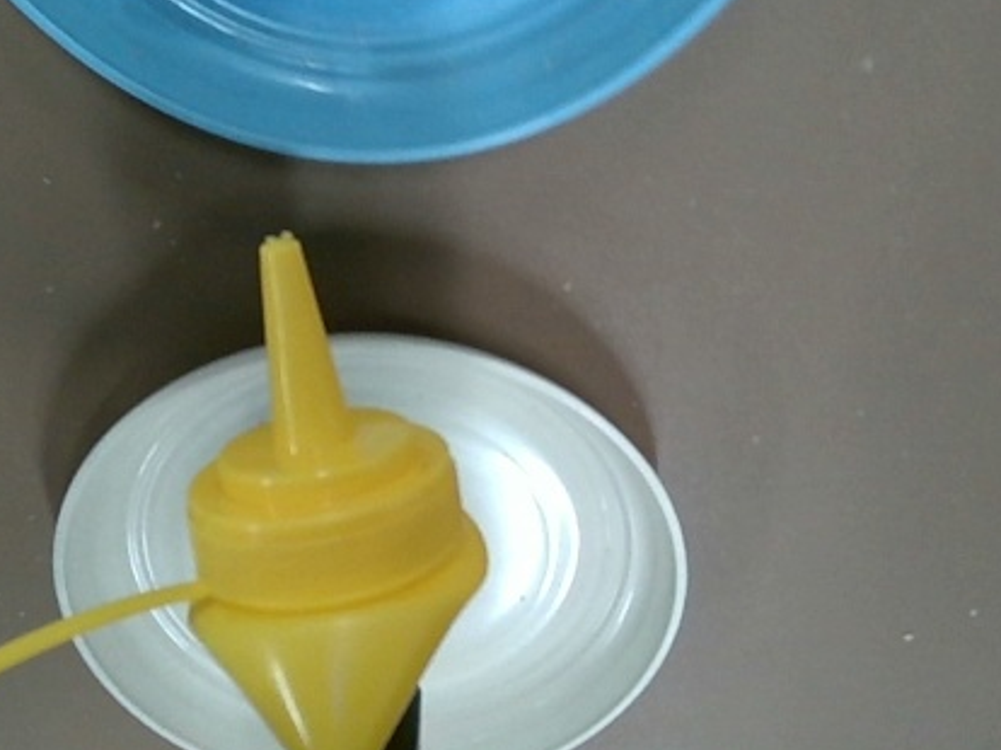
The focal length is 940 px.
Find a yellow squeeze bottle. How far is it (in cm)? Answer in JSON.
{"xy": [337, 540], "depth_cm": 11.9}
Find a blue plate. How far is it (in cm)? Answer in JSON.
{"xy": [320, 59], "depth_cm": 22.4}
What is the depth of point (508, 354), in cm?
27.9
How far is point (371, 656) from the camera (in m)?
0.121
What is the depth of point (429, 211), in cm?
25.5
